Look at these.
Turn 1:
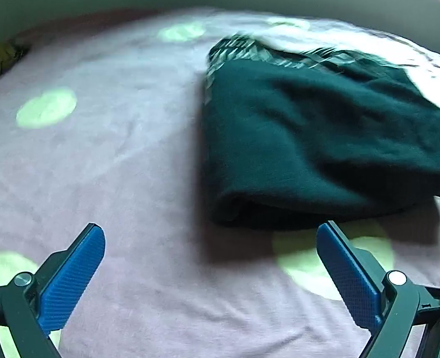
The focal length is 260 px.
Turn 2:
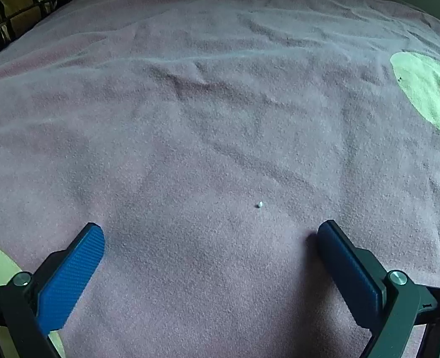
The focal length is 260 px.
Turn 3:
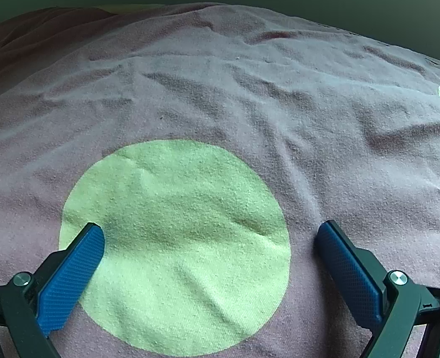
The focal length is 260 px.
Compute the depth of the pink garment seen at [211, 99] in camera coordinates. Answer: 13.2 cm.
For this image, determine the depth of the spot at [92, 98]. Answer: 13.4 cm.
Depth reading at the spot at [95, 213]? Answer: 10.1 cm.
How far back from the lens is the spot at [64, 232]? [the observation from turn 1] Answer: 17.6 cm.
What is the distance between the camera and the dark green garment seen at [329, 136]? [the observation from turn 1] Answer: 18.5 cm.
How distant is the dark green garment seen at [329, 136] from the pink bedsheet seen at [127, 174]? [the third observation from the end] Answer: 17.3 cm.
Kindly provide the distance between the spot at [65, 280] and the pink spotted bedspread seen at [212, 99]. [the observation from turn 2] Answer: 10.9 cm.
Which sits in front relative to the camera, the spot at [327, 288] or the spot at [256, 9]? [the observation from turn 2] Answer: The spot at [327, 288].
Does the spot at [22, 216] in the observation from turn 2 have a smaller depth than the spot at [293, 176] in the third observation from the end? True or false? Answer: True.
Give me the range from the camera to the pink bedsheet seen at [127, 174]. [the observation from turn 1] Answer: 22.0 cm.
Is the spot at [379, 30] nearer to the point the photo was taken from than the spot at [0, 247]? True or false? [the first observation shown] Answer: False.
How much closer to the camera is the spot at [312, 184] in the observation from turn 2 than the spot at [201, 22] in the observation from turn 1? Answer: 40.0 cm.
